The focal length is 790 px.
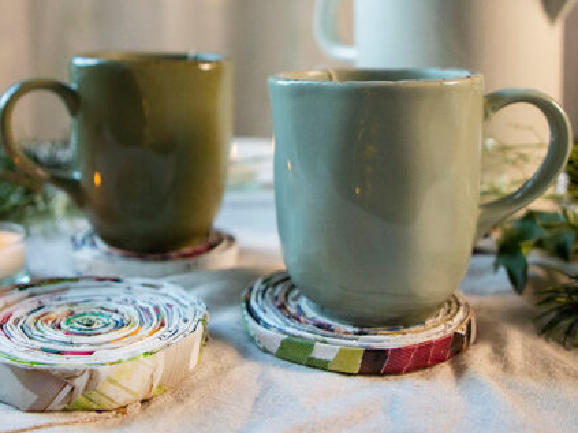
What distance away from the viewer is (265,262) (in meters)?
0.64

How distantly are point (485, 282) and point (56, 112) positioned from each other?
1.06m

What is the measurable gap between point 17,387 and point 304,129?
20 centimetres

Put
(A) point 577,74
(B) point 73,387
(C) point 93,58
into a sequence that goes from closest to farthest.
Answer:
(B) point 73,387 < (C) point 93,58 < (A) point 577,74

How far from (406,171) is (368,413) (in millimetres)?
128

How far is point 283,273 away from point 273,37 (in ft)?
2.99

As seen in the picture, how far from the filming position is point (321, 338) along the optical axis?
451 mm

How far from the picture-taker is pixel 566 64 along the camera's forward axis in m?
1.37

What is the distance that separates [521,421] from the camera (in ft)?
1.27

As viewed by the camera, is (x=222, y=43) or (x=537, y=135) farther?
(x=222, y=43)

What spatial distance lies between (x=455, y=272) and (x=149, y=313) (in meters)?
0.18

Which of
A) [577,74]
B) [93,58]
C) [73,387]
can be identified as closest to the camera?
[73,387]

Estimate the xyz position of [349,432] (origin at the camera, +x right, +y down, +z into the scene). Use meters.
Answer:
(0.03, 0.10, 0.38)

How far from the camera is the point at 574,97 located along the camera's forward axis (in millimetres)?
1390

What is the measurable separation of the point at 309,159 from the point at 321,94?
39 mm

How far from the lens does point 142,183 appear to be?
0.57m

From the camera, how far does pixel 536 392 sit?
1.40ft

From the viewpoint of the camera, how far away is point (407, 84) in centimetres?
41

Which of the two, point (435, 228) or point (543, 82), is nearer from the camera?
point (435, 228)

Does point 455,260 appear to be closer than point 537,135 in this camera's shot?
Yes

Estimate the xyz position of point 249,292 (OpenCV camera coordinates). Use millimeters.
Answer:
(-26, 50, 522)

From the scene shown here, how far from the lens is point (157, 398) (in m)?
0.42

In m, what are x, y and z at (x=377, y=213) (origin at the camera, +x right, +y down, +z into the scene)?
(0.05, 0.00, 0.44)
